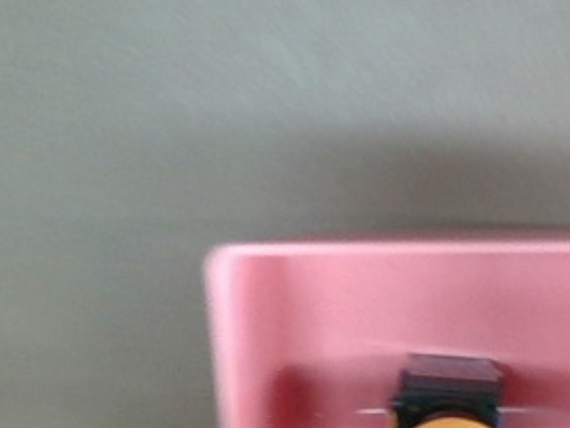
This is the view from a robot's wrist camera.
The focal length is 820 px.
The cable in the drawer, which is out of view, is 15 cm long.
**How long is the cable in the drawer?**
The cable in the drawer is 15 cm long.

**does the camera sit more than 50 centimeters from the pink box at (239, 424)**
nope

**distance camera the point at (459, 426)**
23 centimeters

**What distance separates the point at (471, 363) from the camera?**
29 centimeters

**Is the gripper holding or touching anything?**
No gripper can be seen in the photo, so nothing is seen being held or touched.

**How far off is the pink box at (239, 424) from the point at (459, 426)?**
7 centimeters

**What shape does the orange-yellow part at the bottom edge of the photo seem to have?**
Rounded, like a circle

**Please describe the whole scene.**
A pink container with a rounded corner sits against a plain grey surface, and only part of it is in view. Inside it is a dark object with a rounded orange-yellow part, cut off by the bottom edge of the photo. The picture is rather blurry.

